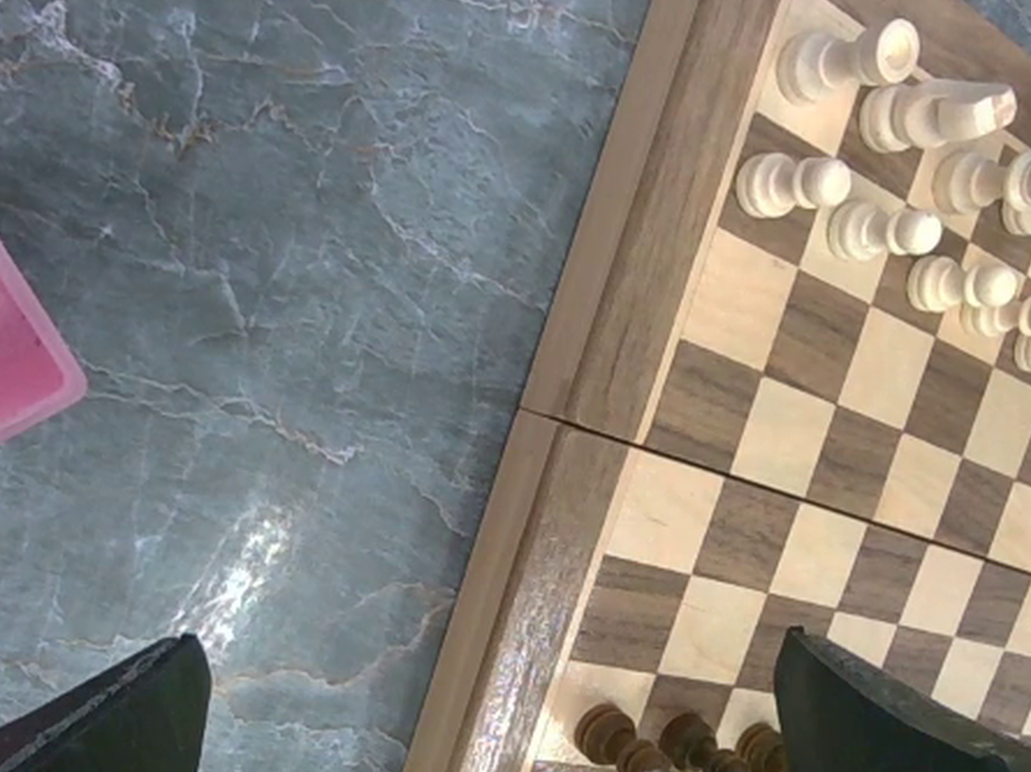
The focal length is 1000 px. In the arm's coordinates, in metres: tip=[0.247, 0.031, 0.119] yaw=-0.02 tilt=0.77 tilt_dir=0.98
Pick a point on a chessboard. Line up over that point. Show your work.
Chessboard: pixel (795, 460)
Spot straight below the gripper: (283, 501)
Offset right in the image: about 0.141 m
Offset up in the image: about 0.002 m
Image right, in the arm's axes = (cos(yaw), sin(yaw)) = (cos(-0.02), sin(-0.02)) = (1.000, -0.020)
Image up, in the arm's axes = (-sin(yaw), cos(yaw)) = (0.020, 1.000)
Move = offset right * image right + offset up * image up = 0.141 * (1.000, -0.020) + 0.002 * (0.020, 1.000) = (0.141, -0.001) m
Target = tip + move = (0.247, 0.031) + (0.141, -0.001) = (0.388, 0.030) m
Length of the move = sqrt(0.141^2 + (-0.001)^2) = 0.141 m
Lined up to begin with (within 0.02 m)? 0.141 >= 0.02, so no
